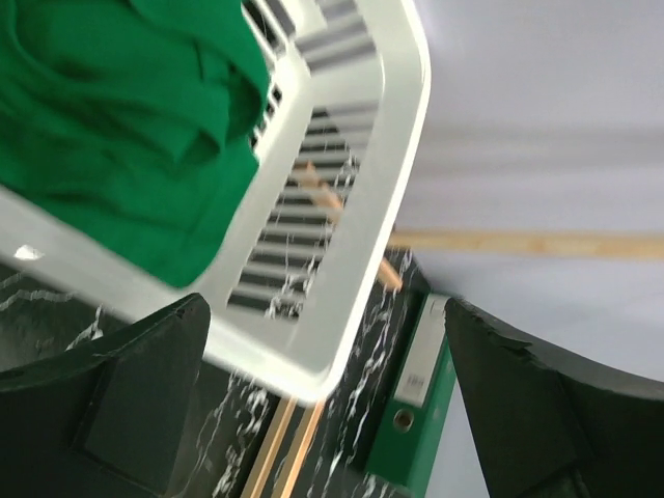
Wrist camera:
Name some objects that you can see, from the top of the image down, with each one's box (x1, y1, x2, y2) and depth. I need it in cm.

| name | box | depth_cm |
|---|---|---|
| green cloth | [0, 0, 269, 286] | 20.9 |
| white plastic basket | [0, 0, 431, 404] | 31.3 |
| wooden stick | [296, 162, 403, 290] | 58.4 |
| wooden stick | [388, 230, 664, 260] | 34.3 |
| green binder | [365, 295, 455, 498] | 57.8 |
| wooden stick | [241, 398, 296, 498] | 41.4 |
| wooden stick | [271, 402, 325, 498] | 39.2 |

